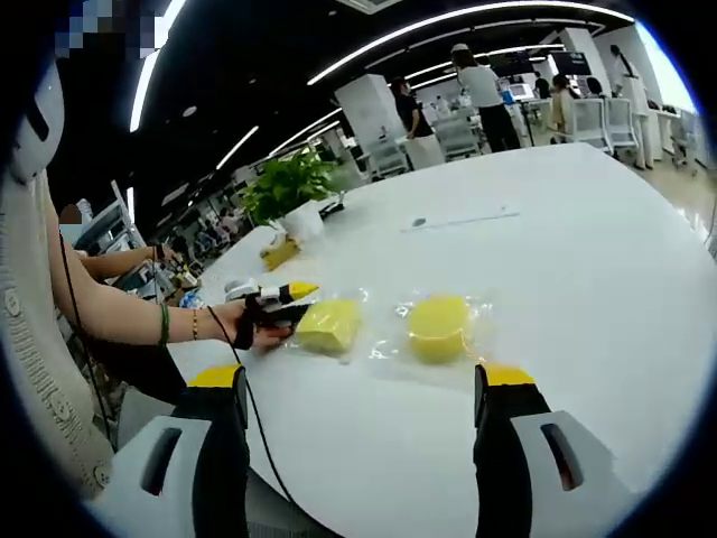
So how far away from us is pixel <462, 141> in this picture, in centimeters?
262.8 centimeters
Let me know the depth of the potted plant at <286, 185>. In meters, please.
0.737 meters
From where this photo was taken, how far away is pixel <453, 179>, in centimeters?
73.7 centimeters
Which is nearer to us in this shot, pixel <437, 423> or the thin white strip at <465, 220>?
Pixel <437, 423>
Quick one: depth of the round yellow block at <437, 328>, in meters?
0.248 meters
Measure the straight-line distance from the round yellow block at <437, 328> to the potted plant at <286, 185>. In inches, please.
26.9 inches
